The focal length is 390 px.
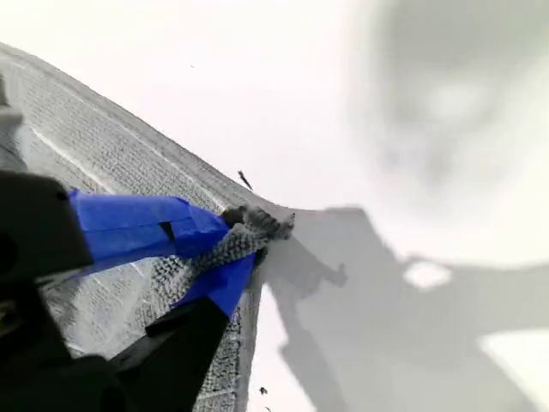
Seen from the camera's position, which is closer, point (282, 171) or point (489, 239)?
point (489, 239)

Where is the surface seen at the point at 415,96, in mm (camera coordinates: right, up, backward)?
(38, 30, -107)

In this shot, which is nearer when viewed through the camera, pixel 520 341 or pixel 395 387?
pixel 520 341

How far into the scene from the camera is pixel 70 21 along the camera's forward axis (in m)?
0.177

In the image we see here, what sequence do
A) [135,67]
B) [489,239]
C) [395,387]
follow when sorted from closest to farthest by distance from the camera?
[489,239] → [395,387] → [135,67]

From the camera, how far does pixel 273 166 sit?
136mm

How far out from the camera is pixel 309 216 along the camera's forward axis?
0.133m

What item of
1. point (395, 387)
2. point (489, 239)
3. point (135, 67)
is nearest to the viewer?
point (489, 239)

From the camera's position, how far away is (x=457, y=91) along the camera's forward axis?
3.98 inches

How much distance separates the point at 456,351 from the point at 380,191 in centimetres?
5.2

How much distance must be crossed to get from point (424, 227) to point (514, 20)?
0.184 ft

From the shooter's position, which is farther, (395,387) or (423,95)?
(395,387)

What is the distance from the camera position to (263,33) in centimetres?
12.7

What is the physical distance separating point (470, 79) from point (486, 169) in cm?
2.4

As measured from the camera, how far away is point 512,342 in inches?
4.20

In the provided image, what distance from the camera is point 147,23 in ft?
0.504

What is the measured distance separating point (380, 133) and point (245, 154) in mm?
50

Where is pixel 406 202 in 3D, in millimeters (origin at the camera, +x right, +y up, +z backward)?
(38, 1, -115)

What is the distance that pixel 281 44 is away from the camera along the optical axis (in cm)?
12.4

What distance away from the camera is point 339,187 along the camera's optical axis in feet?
0.409

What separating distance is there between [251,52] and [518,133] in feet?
0.275

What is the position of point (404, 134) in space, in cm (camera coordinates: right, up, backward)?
(3.6, 2.0, -11.1)

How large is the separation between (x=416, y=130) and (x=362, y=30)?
32 mm
